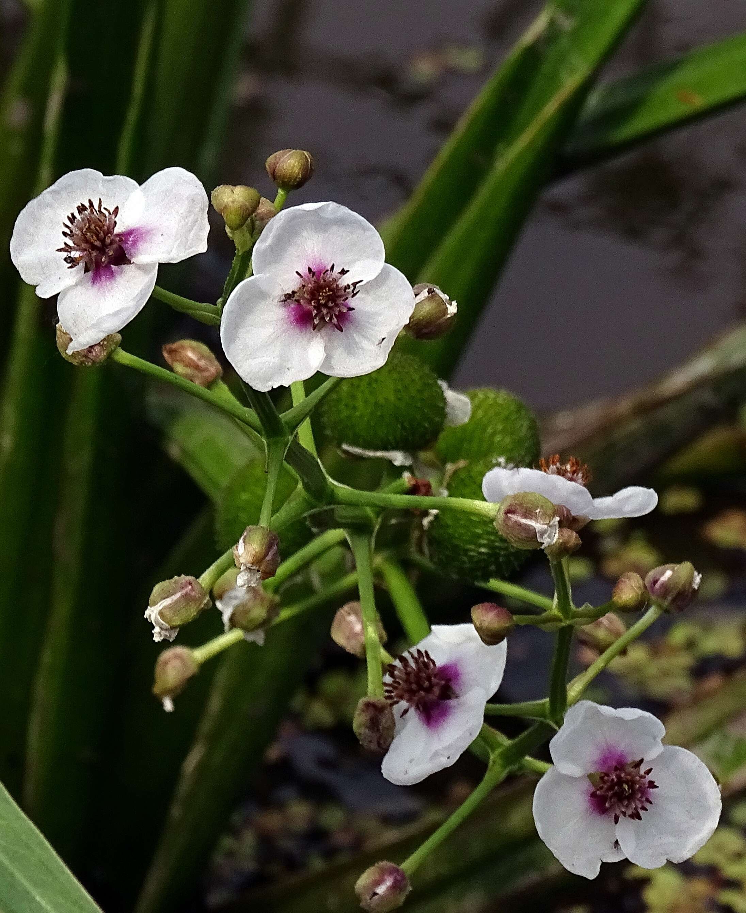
What is the depth value of the dark red stamen cluster @ column 324, row 295, in inches? Format: JSON
Answer:
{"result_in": 7.1}
How far away does the round green fruit @ column 386, row 407 sit from the point where this was shot, in inches? Format: JSON
Answer:
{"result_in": 8.4}
What is the distance between the camera and the spot at column 438, row 720, in inches? Format: JSON
Answer:
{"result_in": 7.5}
Depth comparison between the spot at column 412, row 394 and the white petal @ column 318, row 244: which is farther? Format: JSON
Answer:
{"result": "spot at column 412, row 394"}
Find the depth of the green stem @ column 367, row 610. Use inches. Format: JSON
Answer:
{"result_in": 7.7}
